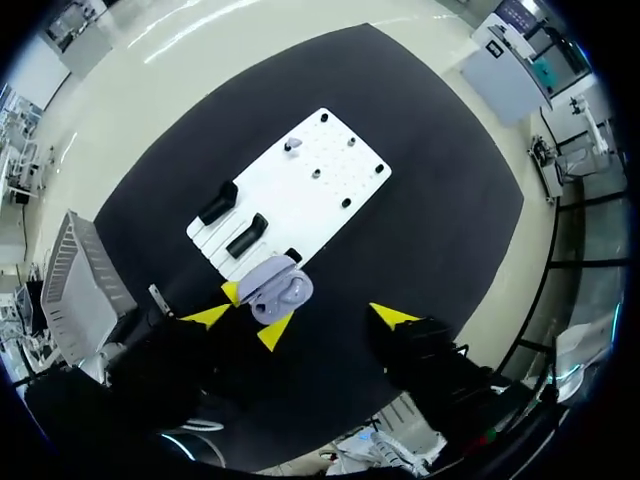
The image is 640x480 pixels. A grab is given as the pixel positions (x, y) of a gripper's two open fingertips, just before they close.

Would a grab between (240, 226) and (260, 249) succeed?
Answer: Yes

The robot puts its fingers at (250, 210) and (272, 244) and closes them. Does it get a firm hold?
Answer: Yes

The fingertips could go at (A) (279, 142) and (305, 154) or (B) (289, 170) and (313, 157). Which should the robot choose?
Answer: A

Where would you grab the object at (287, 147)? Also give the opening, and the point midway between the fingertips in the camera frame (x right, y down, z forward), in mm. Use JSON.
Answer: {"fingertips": [[280, 154], [304, 143]], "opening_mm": 39, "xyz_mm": [-22, -124, 292]}

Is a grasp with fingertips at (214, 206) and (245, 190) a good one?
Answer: No

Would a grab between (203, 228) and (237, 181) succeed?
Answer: Yes

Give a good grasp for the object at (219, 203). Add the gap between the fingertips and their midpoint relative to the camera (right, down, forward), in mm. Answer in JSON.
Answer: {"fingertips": [[212, 196], [233, 218]], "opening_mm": 47, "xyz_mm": [-119, -37, 278]}

